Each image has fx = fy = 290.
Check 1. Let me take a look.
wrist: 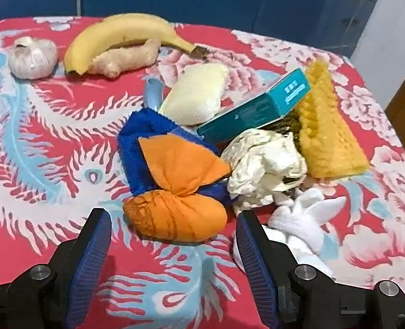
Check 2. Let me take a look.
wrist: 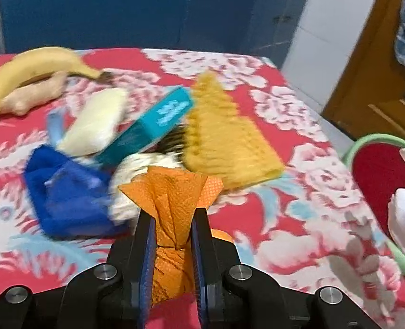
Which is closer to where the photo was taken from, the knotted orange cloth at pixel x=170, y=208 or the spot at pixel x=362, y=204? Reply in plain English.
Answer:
The knotted orange cloth at pixel x=170, y=208, by the look of it.
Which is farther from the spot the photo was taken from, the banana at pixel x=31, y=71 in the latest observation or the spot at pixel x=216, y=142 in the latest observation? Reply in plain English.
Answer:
Looks like the banana at pixel x=31, y=71 in the latest observation.
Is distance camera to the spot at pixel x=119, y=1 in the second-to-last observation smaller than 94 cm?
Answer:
yes
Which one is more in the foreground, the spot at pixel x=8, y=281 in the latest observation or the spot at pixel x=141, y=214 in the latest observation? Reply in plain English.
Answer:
The spot at pixel x=141, y=214 in the latest observation is in front.
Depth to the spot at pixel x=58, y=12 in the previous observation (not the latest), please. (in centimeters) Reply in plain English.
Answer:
Close to 42.4 cm.
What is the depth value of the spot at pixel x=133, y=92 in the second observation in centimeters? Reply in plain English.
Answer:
Its depth is about 32.5 cm.
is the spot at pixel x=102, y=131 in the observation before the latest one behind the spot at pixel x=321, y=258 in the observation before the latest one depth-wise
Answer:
yes
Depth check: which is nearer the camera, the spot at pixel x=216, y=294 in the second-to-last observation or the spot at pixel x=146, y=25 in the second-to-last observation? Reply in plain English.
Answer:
It looks like the spot at pixel x=216, y=294 in the second-to-last observation is nearer.
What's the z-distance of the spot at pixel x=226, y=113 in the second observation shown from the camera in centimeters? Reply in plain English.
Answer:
Close to 24.0 cm.
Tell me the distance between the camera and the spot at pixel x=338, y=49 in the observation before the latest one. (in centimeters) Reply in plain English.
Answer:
It's about 111.8 cm away.
